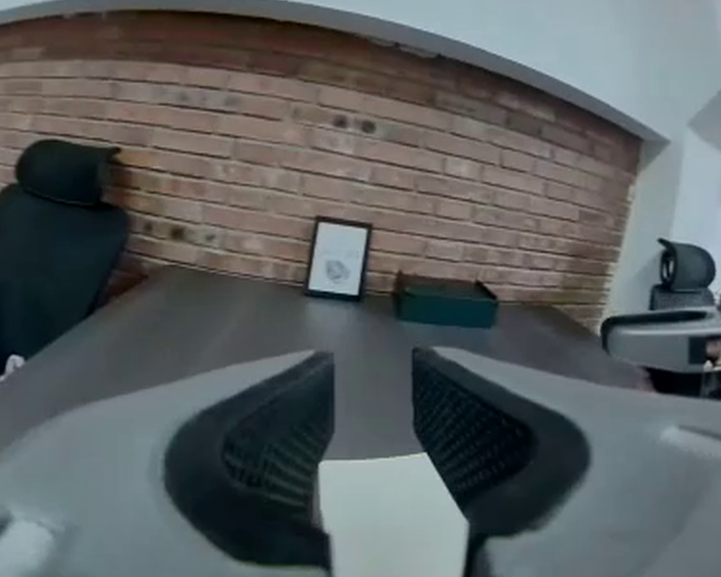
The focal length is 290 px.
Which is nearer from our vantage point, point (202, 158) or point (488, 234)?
point (202, 158)

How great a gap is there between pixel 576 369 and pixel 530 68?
71.7 centimetres

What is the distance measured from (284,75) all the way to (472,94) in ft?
1.681

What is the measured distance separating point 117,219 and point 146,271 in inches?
8.99

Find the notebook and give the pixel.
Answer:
(392, 543)

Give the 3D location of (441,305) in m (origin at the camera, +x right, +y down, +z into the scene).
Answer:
(0.191, 0.045, 0.678)

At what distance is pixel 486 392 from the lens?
8.3 cm

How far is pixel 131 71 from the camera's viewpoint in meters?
0.514

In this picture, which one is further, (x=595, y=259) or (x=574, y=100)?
(x=595, y=259)

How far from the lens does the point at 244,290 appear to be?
685mm

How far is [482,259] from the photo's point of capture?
0.822m

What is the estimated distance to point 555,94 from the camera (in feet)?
1.968

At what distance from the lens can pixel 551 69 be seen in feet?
1.640

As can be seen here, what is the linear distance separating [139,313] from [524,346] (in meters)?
0.811

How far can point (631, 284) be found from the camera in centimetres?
86.3

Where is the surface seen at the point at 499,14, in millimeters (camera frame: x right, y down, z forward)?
(333, -628, 436)

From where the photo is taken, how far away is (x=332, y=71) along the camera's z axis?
1.910 ft

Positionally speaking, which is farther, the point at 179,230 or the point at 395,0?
the point at 179,230
